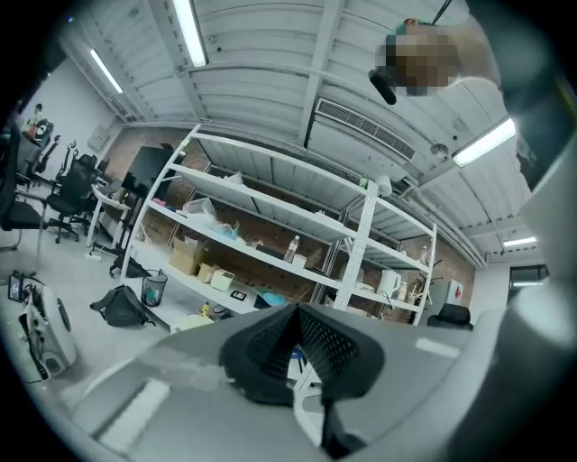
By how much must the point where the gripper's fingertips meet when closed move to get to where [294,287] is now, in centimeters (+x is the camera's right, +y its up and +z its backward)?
(2.2, -58.0, -144.4)

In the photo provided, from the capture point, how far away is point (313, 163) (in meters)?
1.860

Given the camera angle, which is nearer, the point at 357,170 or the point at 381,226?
the point at 381,226

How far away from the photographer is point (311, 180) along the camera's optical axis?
1.312 metres

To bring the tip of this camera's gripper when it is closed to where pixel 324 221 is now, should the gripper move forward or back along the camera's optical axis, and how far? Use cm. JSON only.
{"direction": "forward", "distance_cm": 92.6}

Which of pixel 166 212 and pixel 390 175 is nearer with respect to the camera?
pixel 166 212

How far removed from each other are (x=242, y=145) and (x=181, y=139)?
6.288ft

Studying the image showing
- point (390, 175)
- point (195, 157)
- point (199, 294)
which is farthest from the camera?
point (195, 157)

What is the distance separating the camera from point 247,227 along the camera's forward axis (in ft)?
5.297

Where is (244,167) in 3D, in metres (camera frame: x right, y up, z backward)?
(-0.571, 0.811, -1.506)

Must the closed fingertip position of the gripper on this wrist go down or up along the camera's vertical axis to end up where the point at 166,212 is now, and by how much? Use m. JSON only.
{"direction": "up", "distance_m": 0.240}

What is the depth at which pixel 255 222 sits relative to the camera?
5.359 ft

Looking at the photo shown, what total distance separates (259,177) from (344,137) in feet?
3.762

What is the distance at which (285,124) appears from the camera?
177.1 centimetres

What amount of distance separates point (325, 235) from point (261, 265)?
81.9 centimetres

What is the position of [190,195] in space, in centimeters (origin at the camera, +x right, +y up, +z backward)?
(-134.1, 51.5, -152.7)

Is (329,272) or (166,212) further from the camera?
(329,272)

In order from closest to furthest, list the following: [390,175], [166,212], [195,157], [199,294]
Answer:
[166,212], [199,294], [390,175], [195,157]

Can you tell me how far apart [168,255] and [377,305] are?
263.0 cm

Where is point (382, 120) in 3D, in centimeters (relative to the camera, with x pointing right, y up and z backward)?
(110.3, 138.4, -118.0)

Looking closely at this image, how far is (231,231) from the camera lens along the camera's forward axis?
1021 millimetres

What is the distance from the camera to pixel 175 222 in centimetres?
149.8

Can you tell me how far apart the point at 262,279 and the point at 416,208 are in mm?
2496

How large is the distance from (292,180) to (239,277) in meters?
1.272

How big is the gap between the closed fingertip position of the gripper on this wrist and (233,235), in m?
1.010

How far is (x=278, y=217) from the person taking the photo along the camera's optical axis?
150.8cm

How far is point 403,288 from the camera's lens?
109.9cm
